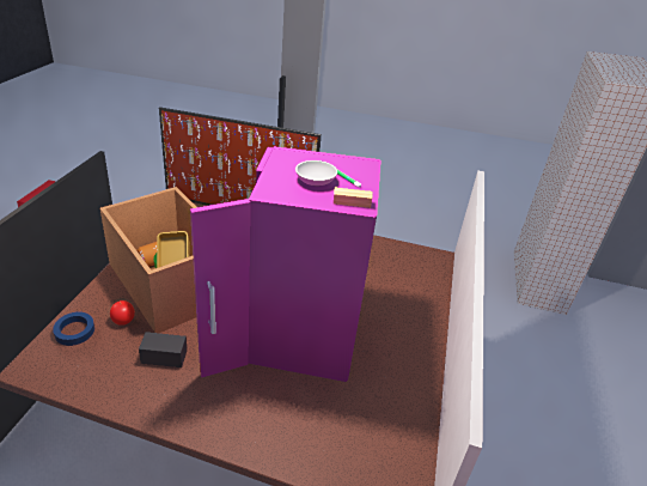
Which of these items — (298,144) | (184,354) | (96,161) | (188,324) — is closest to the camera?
(184,354)

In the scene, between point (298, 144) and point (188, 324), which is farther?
point (298, 144)

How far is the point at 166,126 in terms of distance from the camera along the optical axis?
169.2 cm

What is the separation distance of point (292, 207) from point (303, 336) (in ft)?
1.241

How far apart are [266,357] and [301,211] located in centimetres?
47.3

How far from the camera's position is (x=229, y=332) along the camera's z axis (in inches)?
50.98

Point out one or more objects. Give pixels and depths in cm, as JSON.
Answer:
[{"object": "bowl", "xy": [316, 172], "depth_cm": 121.9}, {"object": "block", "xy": [353, 198], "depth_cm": 111.1}, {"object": "tray", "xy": [172, 247], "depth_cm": 148.9}, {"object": "box", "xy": [163, 350], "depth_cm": 133.4}]

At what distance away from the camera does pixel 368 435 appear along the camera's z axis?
1273mm

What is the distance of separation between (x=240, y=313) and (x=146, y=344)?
28.8cm

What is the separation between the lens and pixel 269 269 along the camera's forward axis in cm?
121.0

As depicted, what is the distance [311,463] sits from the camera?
3.918 ft

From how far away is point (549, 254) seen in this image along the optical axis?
8.551ft

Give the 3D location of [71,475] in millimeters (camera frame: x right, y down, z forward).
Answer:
(-894, 826, 1791)

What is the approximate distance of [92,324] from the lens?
1420 millimetres

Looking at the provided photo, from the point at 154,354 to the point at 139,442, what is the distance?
78.5cm

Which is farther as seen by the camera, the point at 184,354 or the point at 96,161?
the point at 96,161

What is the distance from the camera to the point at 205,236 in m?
1.097

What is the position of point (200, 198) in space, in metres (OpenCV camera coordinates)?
(-0.442, -0.160, 1.824)
